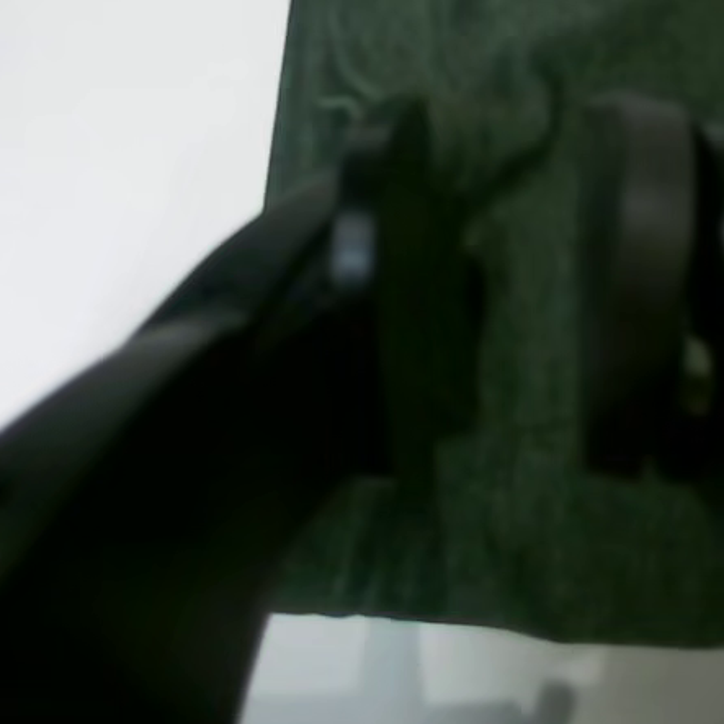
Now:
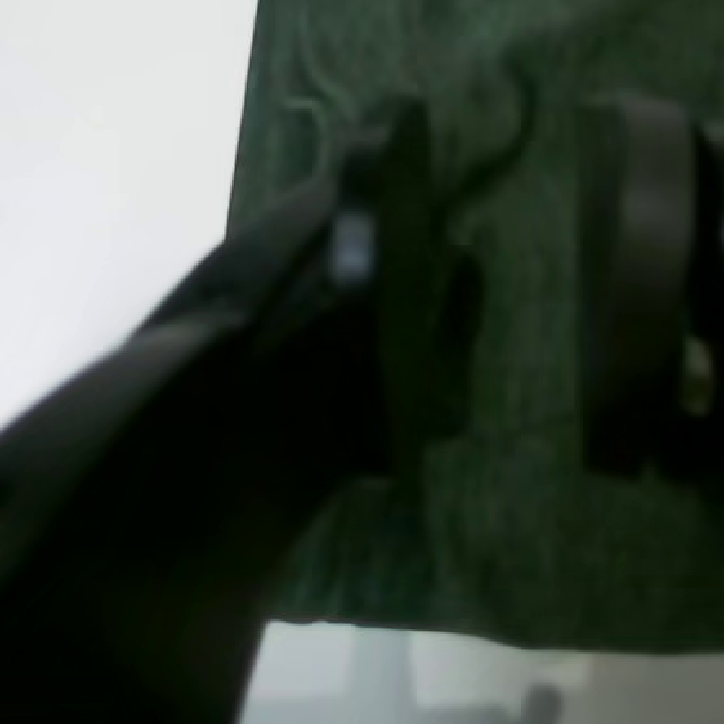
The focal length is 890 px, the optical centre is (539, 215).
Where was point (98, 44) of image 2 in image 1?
[134, 48]
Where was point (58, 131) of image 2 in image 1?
[95, 133]
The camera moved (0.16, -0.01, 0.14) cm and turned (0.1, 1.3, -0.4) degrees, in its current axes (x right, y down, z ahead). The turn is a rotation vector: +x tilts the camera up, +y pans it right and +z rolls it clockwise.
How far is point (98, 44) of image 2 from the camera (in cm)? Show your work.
Same point in image 1: (134, 48)
Lens distortion: small
With the camera's turn undone = (134, 48) rotated by (-0.1, -1.3, 0.4) degrees = (111, 45)
Disparity in x = 111 - 98 = 13 px
Pixels from centre = 111 - 539 = -428 px
Depth = (focal length · move right - pixels from centre · move ahead) / disparity = (890 · 0.16 - (-428) · 0.14) / 13 = (142.4 - (-59.92)) / 13 = 202.32 / 13 = 15.6 cm
